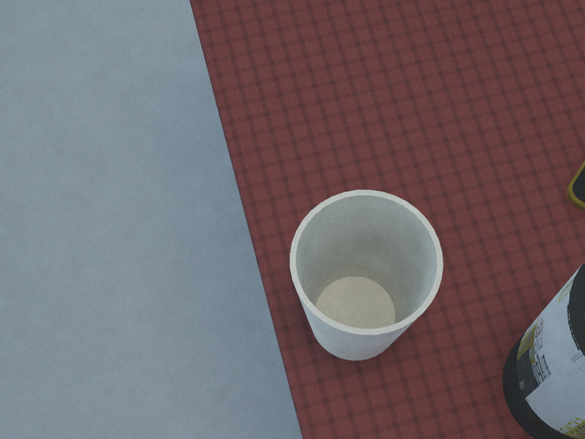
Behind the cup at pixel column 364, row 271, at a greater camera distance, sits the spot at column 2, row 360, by eighty-one centimetres.
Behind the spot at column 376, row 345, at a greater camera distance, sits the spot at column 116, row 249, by ninety-three centimetres.
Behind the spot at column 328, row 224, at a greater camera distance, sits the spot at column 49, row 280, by ninety-one centimetres.
